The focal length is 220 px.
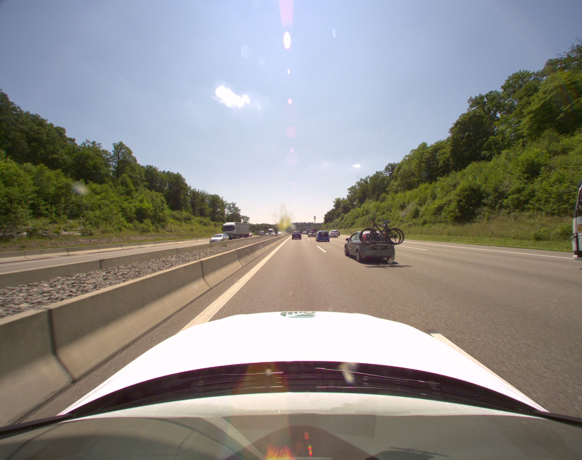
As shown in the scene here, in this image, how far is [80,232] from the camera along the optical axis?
104ft

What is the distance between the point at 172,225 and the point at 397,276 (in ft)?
218

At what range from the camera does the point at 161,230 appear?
166ft

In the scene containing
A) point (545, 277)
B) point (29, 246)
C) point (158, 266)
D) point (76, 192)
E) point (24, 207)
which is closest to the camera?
point (158, 266)

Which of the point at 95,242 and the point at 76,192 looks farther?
the point at 76,192

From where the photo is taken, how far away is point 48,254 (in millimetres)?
21265

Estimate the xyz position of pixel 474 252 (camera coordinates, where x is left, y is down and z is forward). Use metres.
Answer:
(-10.99, 1.42, 13.34)

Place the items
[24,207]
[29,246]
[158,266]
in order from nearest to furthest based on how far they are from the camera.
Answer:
1. [158,266]
2. [29,246]
3. [24,207]

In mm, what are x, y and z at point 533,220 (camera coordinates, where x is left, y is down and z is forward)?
(-21427, -706, 19590)

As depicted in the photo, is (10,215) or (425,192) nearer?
(10,215)

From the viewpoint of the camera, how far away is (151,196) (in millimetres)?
58992

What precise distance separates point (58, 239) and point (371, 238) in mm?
38305

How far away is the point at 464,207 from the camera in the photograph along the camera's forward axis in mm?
27637

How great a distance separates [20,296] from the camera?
3311 mm

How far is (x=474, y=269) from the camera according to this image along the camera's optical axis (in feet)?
25.6

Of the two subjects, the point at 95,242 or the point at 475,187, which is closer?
the point at 475,187

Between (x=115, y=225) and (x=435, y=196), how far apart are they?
58136mm

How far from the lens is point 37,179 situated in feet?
99.8

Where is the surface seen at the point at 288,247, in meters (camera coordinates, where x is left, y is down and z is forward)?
(0.55, 1.68, 19.43)

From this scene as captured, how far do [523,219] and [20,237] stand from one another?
52.9 m

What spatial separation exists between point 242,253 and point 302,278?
401 cm

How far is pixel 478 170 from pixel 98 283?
150 ft

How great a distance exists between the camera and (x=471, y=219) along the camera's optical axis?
2689 centimetres
